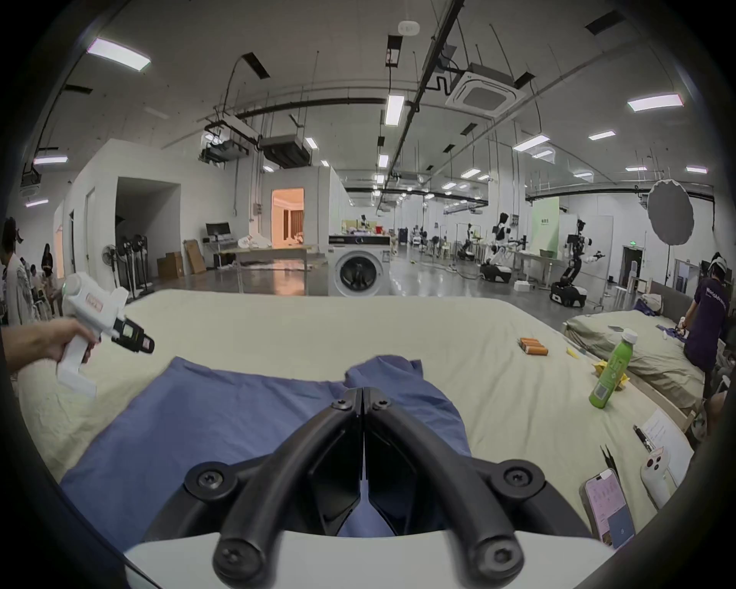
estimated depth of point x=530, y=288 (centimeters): 380.7
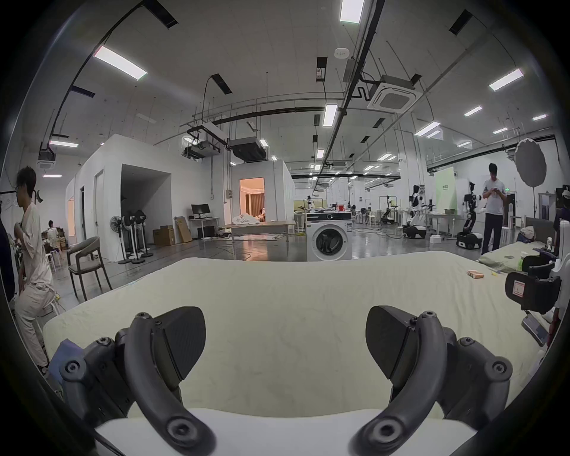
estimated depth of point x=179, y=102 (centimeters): 426.0
